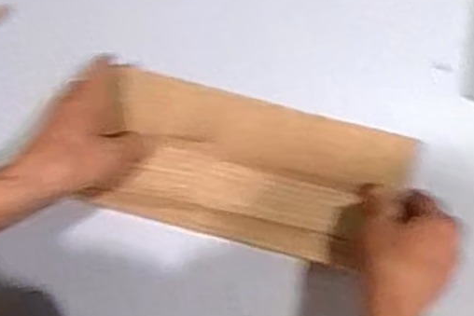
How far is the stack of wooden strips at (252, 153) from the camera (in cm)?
67.1
